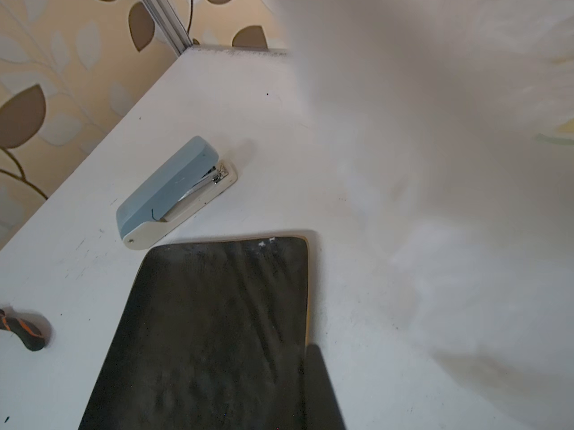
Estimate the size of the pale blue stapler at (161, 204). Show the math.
True span ≈ 14.4 cm
Edge pixels: (122, 239), (218, 155)
Span in pixels = √((218 - 122)² + (239 - 155)²) = 128 px
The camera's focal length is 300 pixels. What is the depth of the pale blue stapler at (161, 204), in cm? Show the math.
Distance from the camera = focal length · true span / span in pixels = 300 · 14.4 / 128 = 33.8 cm
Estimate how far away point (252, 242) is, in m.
0.32
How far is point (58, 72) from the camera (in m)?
0.53
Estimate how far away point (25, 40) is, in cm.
48.6
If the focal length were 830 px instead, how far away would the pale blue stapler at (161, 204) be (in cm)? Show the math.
Distance from the camera = focal length · true span / span in pixels = 830 · 14.4 / 128 = 93.4 cm
